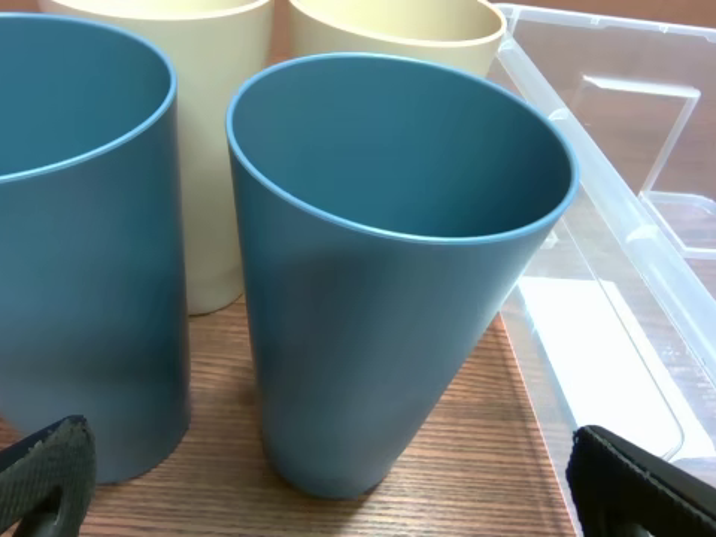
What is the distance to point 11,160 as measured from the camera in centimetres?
16.2

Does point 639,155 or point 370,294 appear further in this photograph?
point 639,155

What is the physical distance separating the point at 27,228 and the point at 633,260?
0.601ft

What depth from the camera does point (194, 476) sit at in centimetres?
21.4

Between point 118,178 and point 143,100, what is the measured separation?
5.6cm

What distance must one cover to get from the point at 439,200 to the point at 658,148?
31.3 centimetres

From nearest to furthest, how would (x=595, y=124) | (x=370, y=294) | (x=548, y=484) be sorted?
(x=370, y=294), (x=548, y=484), (x=595, y=124)

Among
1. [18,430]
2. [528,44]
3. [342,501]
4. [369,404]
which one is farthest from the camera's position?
[528,44]

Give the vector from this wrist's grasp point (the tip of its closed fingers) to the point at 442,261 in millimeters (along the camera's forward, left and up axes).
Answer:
(3, -22, 35)

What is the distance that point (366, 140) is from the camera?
17.1cm

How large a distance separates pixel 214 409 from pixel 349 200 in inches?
5.08

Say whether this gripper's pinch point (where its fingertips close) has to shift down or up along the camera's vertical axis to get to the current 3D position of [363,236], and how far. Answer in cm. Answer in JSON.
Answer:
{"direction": "up", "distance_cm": 4.0}

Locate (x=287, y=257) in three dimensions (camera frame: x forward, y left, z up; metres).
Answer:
(0.111, 0.016, 0.003)

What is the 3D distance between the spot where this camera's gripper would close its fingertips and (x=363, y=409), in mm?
55

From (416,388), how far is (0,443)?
19.6 centimetres

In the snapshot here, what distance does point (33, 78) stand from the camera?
0.150m

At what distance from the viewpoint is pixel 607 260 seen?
193mm

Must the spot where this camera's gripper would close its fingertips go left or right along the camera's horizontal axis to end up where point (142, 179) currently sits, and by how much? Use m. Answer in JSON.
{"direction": "left", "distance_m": 0.047}

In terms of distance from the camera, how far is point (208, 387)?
0.246 meters

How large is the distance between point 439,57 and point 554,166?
0.066m

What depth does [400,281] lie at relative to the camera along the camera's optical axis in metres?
0.103

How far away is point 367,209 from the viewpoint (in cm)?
19.0

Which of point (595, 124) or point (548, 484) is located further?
point (595, 124)

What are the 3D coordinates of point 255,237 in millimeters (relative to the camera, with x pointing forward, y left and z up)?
(118, 25, 7)

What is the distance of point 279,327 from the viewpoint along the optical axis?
0.437ft

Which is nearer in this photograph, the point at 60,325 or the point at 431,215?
the point at 60,325

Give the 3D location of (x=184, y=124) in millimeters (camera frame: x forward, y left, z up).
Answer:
(185, 67, 56)
